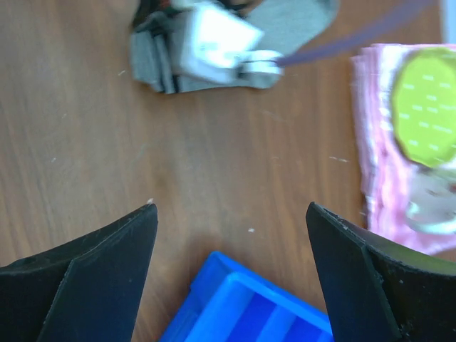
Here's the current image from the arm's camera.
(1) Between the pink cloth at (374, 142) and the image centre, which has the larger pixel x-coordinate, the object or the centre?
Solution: the object
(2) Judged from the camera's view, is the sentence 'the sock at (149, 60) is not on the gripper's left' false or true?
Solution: false
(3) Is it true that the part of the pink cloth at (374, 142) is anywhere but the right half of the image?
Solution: no
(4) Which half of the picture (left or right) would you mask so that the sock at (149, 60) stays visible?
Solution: right
